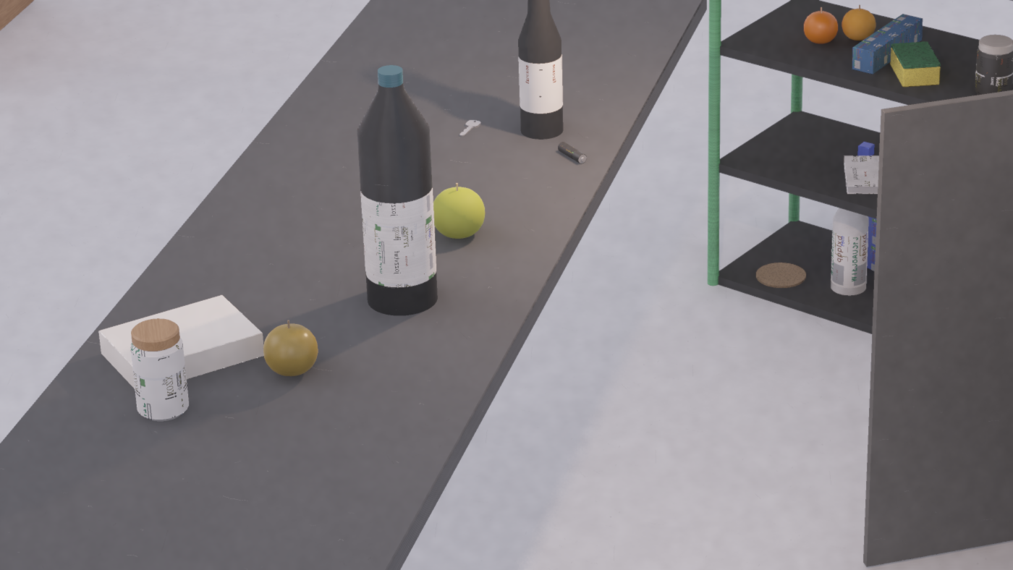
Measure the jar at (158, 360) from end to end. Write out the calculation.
Actual size ~ 11.8 cm
Opposite edges: (154, 319), (164, 420)
Size in the image = sqrt((164 - 154)**2 + (420 - 319)**2) = 101 px
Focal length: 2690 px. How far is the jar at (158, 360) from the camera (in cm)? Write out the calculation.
Depth = focal length * actual size / size in the image = 2690 * 11.8 / 101 = 314.3 cm
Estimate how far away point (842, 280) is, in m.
4.914
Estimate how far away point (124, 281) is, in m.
5.093
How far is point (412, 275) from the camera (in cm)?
329.5
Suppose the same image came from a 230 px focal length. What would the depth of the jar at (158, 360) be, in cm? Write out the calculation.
Depth = focal length * actual size / size in the image = 230 * 11.8 / 101 = 26.9 cm
